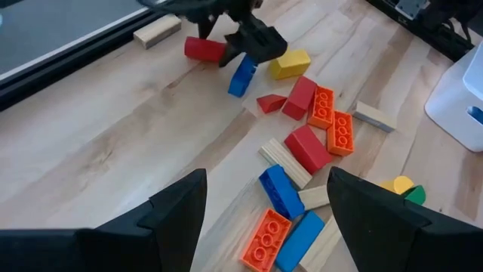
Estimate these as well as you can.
Question: How should the jaws travel relative to themselves to get to the blue brick @ (307,230)?
Answer: 65 mm right, 146 mm down and 140 mm forward.

Question: What is the lateral distance, with direction, from the gripper tips to the wooden block @ (158,30)?
Answer: 142 mm left.

Question: How far forward, along the gripper's axis, is the red block @ (304,144) from the tips of the jaws?
Answer: About 208 mm.

Question: So is the red block @ (304,144) left of the fingers, or right of them?
Answer: Right.

